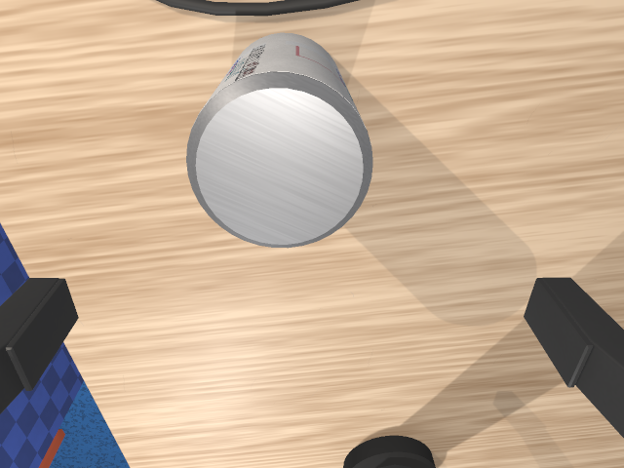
the can vertical displacement from TCP boresight, wrist camera:
1.3 cm up
the spot at pixel (23, 17) vertical offset from gripper line, gripper frame:
4.2 cm up
up/down move to align with the spot at pixel (225, 99) (tool frame):
2.9 cm up
estimated depth of the can:
14.9 cm
the spot at pixel (371, 124) separation from fingertips:
19.1 cm
fingertip plane to the spot at pixel (23, 17):
18.4 cm
